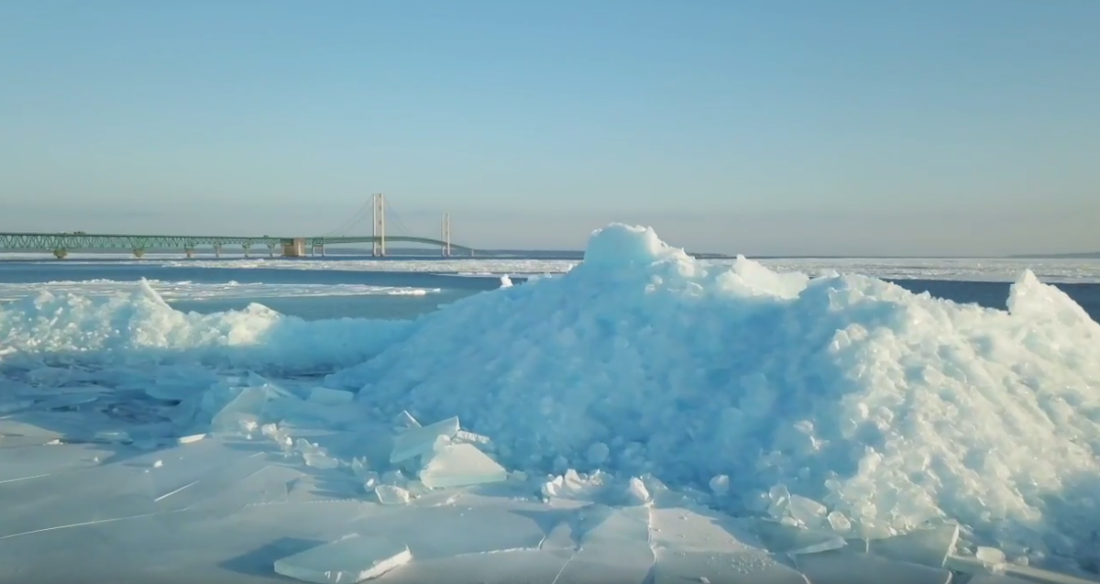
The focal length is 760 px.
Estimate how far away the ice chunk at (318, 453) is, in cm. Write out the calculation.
Endpoints: (297, 439), (336, 467)
True size ≈ 32.9 cm
Size in pixels = √((336 - 297)² + (467 - 439)²) = 48 px
Distance from the camera = focal length × true size / size in pixels = 760 × 32.9 / 48 = 520.9 cm
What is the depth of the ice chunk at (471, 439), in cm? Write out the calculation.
Endpoints: (454, 434), (494, 446)
True size ≈ 29.0 cm
Size in pixels = √((494 - 454)² + (446 - 434)²) = 42 px
Distance from the camera = focal length × true size / size in pixels = 760 × 29.0 / 42 = 524.8 cm
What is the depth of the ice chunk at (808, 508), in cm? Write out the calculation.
Endpoints: (789, 504), (825, 519)
True size ≈ 21.4 cm
Size in pixels = √((825 - 789)² + (519 - 504)²) = 39 px
Distance from the camera = focal length × true size / size in pixels = 760 × 21.4 / 39 = 417.0 cm
